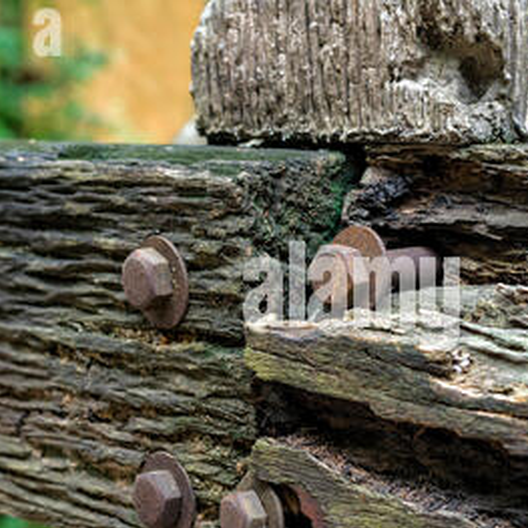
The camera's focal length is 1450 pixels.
| Distance (the rusty bolt at (364, 272), the rusty hex bolt head at (165, 498)) | 7.0 inches. |
| 3D dist the spot at (25, 408) to the rusty nut at (157, 282) | 6.5 inches. |
| the rusty bolt at (364, 272) depth | 30.7 inches. |
